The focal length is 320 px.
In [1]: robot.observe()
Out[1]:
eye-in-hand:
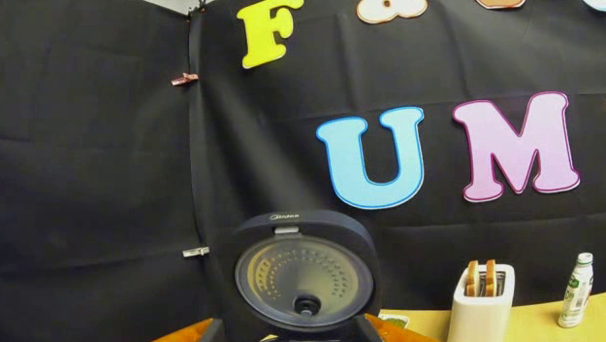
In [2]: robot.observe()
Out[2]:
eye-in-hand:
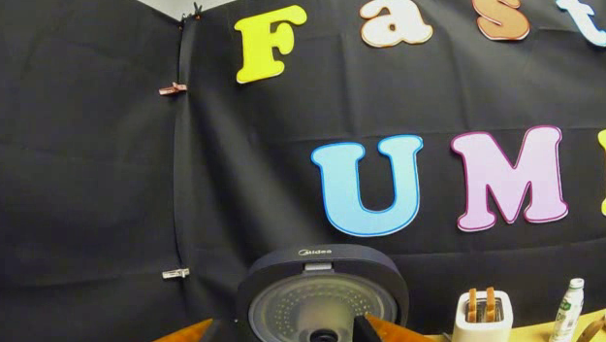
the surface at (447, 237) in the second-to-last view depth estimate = 31.5 inches
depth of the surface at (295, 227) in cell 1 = 15.7 inches
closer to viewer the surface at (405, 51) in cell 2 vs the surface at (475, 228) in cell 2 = the surface at (475, 228) in cell 2
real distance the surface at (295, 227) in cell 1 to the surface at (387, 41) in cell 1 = 30.6 inches
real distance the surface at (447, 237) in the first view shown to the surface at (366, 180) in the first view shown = 12.2 inches
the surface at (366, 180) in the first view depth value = 36.1 inches
